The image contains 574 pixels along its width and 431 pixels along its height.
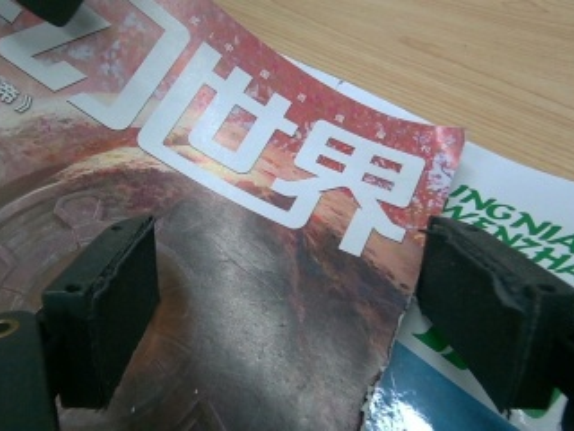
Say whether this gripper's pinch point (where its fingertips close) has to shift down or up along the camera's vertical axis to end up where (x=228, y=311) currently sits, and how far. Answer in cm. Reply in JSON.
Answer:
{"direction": "down", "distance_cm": 1.7}

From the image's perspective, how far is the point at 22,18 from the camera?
0.471 ft

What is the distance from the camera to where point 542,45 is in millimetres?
191

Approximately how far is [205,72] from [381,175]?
86mm

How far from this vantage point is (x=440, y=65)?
0.188 meters

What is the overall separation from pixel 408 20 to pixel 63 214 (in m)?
0.192

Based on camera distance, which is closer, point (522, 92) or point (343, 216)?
point (343, 216)

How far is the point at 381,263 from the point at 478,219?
39 mm

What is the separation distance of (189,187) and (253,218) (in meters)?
0.026

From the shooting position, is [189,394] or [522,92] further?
[522,92]

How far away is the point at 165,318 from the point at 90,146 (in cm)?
7.5

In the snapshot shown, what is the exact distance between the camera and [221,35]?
161 mm

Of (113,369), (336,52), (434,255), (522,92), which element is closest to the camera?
(113,369)

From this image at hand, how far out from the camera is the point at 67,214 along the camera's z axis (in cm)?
11.7

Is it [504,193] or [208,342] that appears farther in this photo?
[504,193]

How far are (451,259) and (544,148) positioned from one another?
10.3 cm

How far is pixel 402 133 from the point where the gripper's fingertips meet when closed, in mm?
51

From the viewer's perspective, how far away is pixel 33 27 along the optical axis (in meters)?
0.144

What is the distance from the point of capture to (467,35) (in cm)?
19.9

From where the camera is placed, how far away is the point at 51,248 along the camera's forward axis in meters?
0.110

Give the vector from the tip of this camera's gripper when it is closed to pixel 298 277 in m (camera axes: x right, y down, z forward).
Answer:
(0.003, 0.009, -0.012)

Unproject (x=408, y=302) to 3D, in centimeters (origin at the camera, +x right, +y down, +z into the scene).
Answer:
(2.8, 2.1, 9.4)

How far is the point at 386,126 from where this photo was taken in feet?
0.439

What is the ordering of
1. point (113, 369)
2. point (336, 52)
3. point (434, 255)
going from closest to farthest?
1. point (113, 369)
2. point (434, 255)
3. point (336, 52)

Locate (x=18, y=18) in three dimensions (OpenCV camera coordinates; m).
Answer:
(-0.105, -0.077, 0.143)

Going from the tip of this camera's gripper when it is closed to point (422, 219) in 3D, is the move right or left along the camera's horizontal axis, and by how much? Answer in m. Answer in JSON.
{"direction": "right", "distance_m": 0.035}

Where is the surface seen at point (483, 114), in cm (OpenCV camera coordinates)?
(8.2, -4.2, 16.9)
